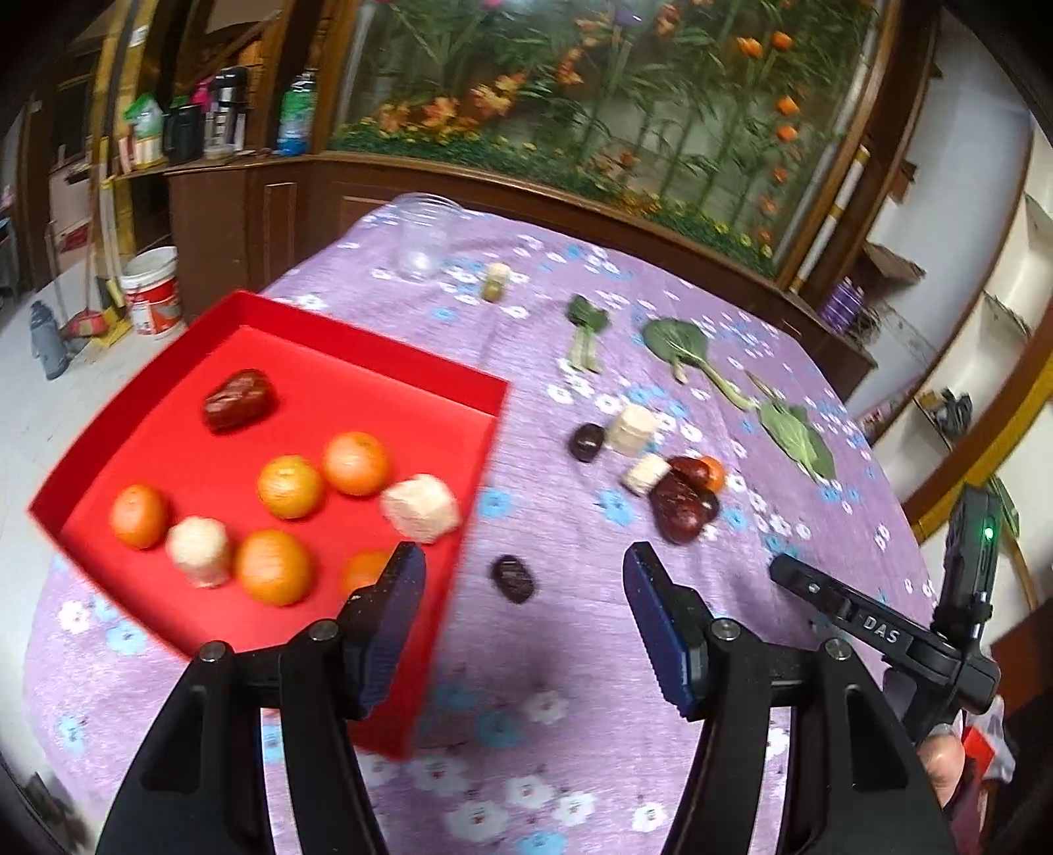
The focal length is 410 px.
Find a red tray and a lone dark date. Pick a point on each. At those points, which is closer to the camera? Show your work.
Red tray: pixel (369, 346), depth ≈ 26.8 cm
Lone dark date: pixel (514, 579), depth ≈ 19.8 cm
Depths: 19.8 < 26.8
Answer: lone dark date
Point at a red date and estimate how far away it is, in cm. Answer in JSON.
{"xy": [237, 400], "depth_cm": 19.4}
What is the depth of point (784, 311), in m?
1.329
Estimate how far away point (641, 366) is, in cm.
41.1
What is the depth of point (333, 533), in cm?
19.3
